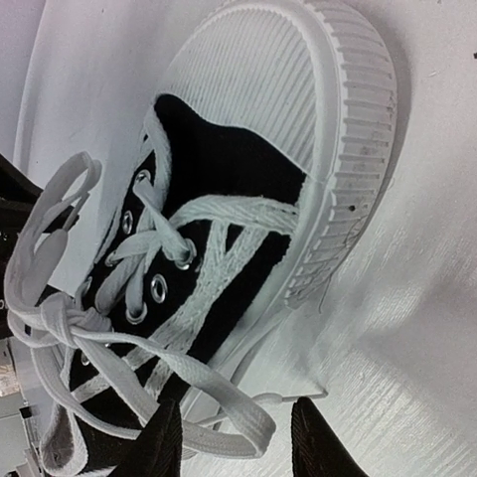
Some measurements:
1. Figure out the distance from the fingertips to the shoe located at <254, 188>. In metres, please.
Close to 0.065 m.
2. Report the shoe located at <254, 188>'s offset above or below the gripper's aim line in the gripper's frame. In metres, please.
Move the gripper 0.062 m up.
